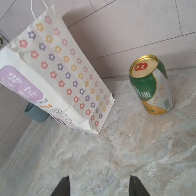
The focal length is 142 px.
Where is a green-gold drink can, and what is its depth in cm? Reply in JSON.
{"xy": [152, 86], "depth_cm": 25.3}
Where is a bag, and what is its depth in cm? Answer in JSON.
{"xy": [57, 70], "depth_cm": 28.0}
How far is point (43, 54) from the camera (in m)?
0.26
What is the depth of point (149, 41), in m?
0.36
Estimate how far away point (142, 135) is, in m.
0.31
